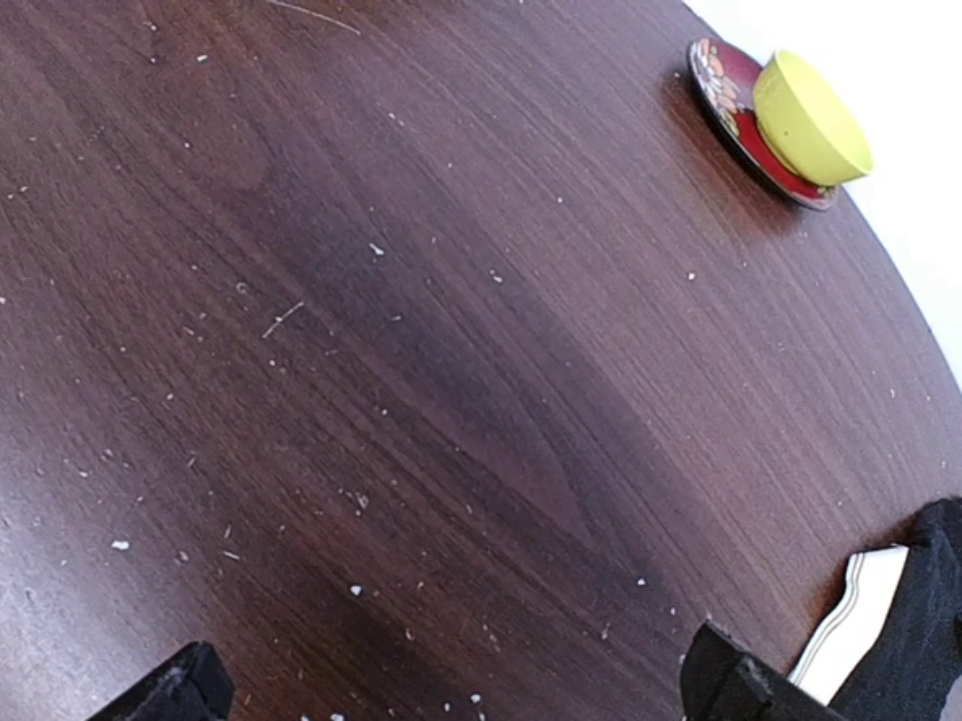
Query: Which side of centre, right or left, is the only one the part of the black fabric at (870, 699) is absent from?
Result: left
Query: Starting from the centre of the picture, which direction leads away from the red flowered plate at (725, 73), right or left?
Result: left
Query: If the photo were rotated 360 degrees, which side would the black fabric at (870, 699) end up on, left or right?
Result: right
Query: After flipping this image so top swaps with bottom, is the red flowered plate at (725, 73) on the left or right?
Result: right
